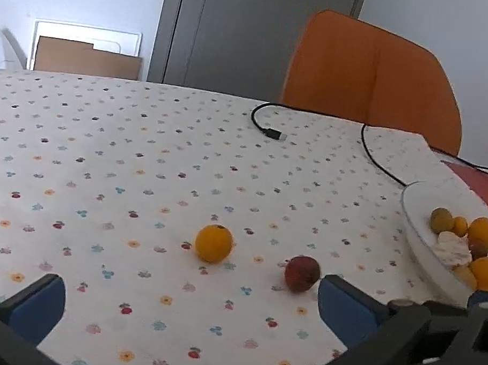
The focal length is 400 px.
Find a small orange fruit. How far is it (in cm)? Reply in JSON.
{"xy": [213, 243], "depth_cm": 26.0}
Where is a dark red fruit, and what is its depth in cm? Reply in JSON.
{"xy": [302, 274], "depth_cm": 25.4}
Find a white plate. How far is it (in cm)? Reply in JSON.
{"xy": [420, 199], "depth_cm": 36.6}
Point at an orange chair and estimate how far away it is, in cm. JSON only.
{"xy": [369, 83], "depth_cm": 78.8}
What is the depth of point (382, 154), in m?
0.517
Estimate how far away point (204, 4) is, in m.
1.562
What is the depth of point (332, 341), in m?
0.227
